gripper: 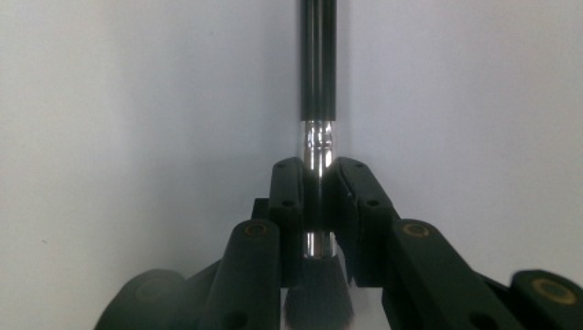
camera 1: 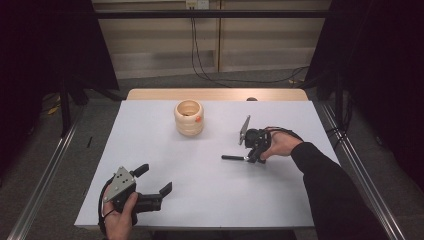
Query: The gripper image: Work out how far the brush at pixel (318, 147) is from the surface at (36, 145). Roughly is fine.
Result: around 11 centimetres
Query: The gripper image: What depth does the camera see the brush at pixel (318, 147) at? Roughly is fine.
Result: around 9 centimetres
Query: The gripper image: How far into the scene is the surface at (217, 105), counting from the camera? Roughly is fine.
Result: around 11 centimetres
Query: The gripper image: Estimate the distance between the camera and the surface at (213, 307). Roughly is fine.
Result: around 5 centimetres
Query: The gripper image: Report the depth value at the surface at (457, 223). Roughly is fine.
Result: around 11 centimetres
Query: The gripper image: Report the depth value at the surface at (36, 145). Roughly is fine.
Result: around 11 centimetres
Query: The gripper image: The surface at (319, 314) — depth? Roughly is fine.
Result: around 8 centimetres
